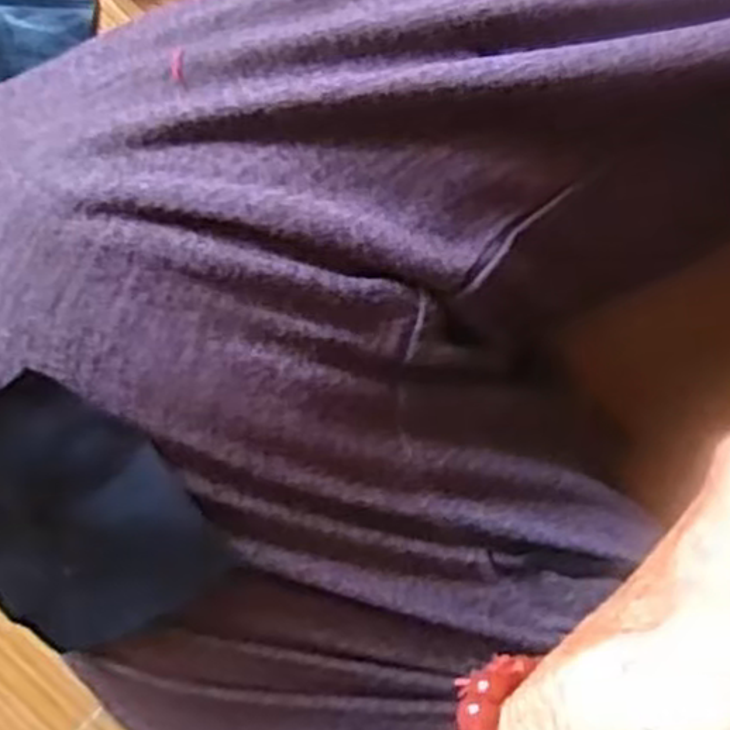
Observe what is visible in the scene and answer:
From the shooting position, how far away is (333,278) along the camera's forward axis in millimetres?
222

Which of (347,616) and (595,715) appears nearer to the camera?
(595,715)

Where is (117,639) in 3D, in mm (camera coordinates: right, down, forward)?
(-57, 63, 258)

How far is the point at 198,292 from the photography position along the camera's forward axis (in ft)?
0.714

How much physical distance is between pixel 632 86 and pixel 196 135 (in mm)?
100

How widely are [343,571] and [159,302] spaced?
8.2cm

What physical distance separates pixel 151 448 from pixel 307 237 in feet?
0.182

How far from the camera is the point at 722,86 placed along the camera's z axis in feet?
0.771

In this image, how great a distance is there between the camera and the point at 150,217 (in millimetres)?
211

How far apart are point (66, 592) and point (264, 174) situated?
10.7 cm

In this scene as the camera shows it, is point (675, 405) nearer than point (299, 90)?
No

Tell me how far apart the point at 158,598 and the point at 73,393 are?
56 millimetres

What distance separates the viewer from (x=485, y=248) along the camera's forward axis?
0.241 metres

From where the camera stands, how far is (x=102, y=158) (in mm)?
214

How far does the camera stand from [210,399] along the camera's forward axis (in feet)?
0.731

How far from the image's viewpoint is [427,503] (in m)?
0.258

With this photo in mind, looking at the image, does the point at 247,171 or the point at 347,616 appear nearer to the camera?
the point at 247,171

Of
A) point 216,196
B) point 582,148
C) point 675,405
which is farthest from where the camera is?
point 675,405

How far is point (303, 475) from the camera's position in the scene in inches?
9.40

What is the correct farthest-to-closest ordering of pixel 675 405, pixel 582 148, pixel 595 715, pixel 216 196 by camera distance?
pixel 675 405 → pixel 582 148 → pixel 216 196 → pixel 595 715

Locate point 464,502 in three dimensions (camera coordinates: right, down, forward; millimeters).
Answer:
(26, 35, 265)

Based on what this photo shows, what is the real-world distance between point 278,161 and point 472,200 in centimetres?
4.7

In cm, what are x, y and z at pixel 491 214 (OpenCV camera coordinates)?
(3.1, -3.6, 24.1)
